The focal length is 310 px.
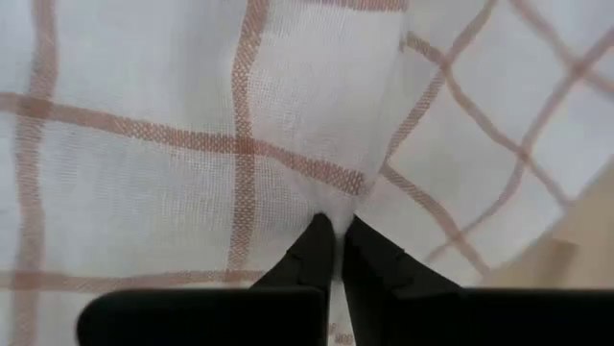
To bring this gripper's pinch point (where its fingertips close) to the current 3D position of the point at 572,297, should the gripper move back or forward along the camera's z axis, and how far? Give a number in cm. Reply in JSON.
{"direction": "back", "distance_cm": 7.4}

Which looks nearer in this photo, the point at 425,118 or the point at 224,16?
the point at 224,16

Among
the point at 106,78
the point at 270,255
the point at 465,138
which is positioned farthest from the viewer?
the point at 465,138

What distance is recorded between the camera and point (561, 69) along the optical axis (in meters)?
0.152

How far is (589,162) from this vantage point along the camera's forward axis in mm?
170

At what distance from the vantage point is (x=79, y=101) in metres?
0.095

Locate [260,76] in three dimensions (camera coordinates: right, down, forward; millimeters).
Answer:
(-16, -33, 103)

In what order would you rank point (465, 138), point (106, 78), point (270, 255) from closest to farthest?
point (106, 78) < point (270, 255) < point (465, 138)

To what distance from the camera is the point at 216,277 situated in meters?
0.114

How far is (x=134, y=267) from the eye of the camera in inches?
4.24

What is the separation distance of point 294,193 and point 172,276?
0.174ft

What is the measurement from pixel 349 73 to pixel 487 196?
97mm

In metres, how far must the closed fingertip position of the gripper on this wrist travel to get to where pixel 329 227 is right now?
0.017

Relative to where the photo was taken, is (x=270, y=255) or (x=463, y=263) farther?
(x=463, y=263)

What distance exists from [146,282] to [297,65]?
0.304ft

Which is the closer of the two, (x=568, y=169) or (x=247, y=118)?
(x=247, y=118)

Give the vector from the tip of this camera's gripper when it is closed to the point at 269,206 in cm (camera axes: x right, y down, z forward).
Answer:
(-2.5, -0.8, 0.2)

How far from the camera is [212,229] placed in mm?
110

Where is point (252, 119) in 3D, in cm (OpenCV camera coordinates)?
(-1.9, -1.9, 10.5)

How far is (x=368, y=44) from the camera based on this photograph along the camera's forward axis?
11.0 cm

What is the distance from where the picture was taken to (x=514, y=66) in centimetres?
14.3

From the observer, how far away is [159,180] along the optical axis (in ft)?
0.340

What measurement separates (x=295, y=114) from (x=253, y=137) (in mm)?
16

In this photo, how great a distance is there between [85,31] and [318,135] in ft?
0.256

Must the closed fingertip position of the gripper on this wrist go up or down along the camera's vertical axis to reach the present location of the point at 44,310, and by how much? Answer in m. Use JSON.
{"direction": "down", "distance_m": 0.026}

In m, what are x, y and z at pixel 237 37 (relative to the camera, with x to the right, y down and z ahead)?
(-0.023, -0.045, 0.100)
